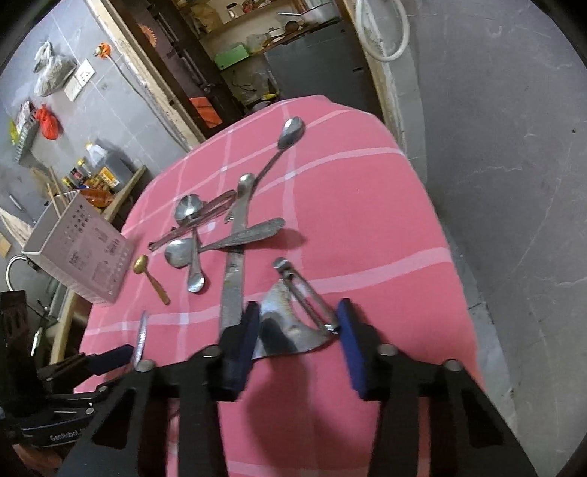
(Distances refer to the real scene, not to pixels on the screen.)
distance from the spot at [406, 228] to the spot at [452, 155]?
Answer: About 725 mm.
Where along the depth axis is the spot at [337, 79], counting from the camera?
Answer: About 906 mm.
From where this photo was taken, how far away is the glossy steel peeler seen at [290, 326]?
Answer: About 115 mm.
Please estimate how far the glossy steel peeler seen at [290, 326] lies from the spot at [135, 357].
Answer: About 155 mm.
